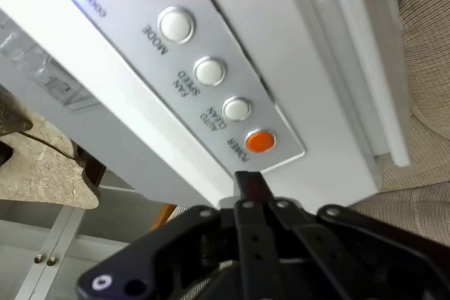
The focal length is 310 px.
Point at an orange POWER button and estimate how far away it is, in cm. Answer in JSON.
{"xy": [259, 142], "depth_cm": 16.8}
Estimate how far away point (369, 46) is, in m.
0.141
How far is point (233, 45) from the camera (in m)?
0.131
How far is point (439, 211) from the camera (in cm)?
68.2
